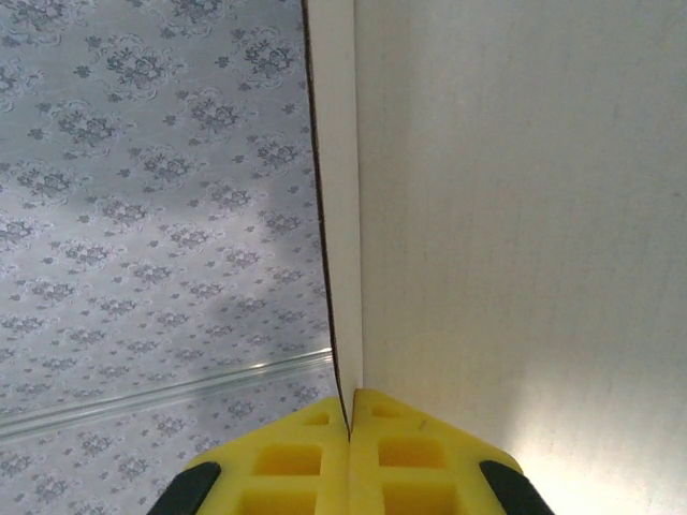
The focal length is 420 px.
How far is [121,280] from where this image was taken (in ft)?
1.966

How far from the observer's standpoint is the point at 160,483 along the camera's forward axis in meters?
0.722

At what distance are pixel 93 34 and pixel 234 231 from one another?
0.279 m

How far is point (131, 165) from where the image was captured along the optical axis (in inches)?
18.79

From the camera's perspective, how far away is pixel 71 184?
1.549 feet

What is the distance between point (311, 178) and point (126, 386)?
566mm

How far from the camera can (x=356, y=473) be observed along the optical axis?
6.1cm

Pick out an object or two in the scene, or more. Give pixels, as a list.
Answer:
- white cardboard [515, 215]

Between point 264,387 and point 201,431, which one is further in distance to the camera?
point 264,387

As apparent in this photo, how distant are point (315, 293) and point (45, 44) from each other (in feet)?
1.638

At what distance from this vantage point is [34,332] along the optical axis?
2.051 ft

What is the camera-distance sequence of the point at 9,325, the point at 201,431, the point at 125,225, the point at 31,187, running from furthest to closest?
1. the point at 201,431
2. the point at 9,325
3. the point at 125,225
4. the point at 31,187

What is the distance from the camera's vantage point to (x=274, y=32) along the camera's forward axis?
1.362 feet

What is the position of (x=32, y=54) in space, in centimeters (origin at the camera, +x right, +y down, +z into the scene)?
(-28.2, -18.4, 37.5)

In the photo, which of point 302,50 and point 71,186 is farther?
point 71,186

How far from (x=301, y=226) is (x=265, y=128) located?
0.170 m

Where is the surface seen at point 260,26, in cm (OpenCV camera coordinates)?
(-8.3, -22.7, 40.8)

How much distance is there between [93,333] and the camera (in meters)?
0.662
